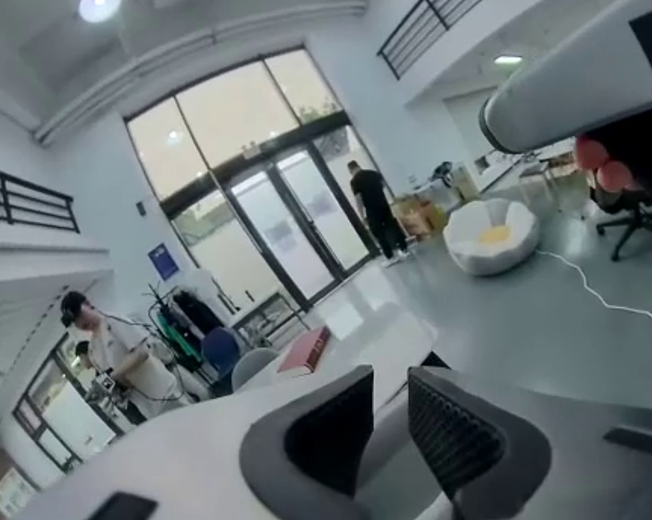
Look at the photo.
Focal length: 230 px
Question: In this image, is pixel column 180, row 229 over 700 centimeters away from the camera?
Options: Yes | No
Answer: No

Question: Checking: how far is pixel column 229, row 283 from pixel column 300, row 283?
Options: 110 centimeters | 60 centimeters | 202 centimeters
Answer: 110 centimeters

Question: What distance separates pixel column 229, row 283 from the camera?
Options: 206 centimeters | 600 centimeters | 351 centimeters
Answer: 351 centimeters

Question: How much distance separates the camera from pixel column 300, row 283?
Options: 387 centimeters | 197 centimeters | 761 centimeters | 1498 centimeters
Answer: 387 centimeters

